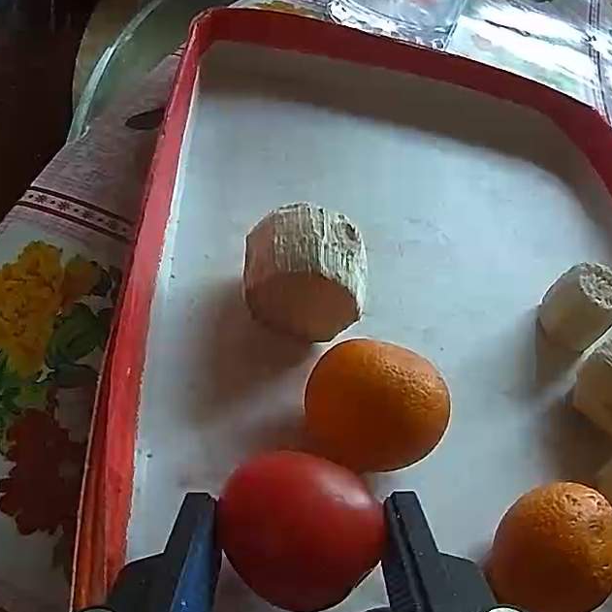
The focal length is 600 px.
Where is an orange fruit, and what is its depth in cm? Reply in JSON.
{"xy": [378, 403], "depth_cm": 13.1}
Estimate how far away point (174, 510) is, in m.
0.135
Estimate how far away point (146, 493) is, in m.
0.135
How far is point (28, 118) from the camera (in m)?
0.252
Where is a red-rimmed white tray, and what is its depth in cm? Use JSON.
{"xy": [475, 180], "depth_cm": 24.2}
